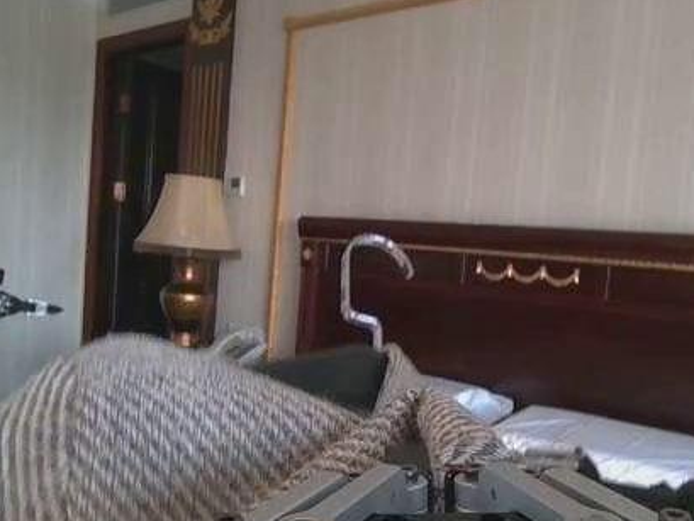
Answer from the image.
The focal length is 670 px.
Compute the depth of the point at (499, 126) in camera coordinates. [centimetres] 216.5 centimetres
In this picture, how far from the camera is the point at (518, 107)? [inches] 83.6 inches
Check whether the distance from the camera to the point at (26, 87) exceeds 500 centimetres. No
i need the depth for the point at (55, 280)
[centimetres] 373.0 centimetres
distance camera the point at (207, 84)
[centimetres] 313.2 centimetres
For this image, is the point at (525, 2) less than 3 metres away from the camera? Yes
